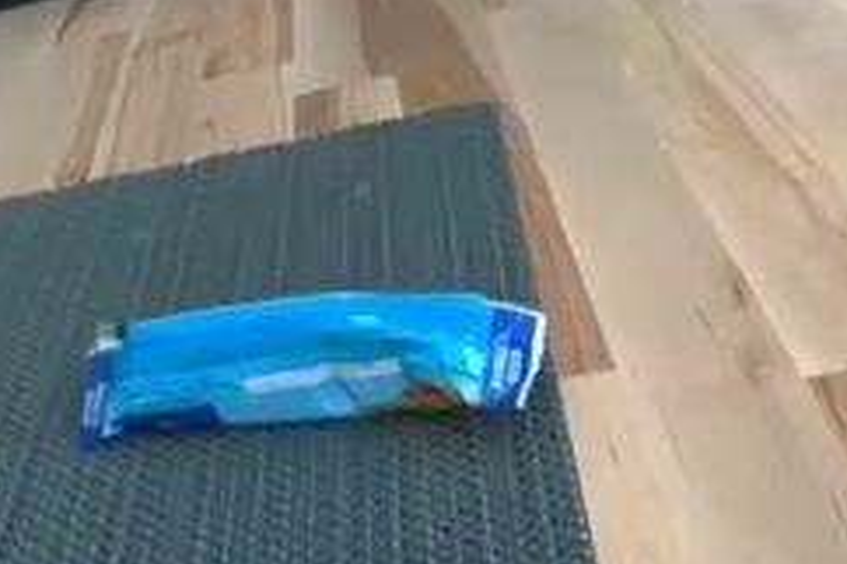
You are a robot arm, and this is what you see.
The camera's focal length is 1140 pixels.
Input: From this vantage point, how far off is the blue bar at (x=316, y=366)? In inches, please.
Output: approx. 11.9 inches
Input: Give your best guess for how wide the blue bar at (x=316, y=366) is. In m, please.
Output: approx. 0.035 meters
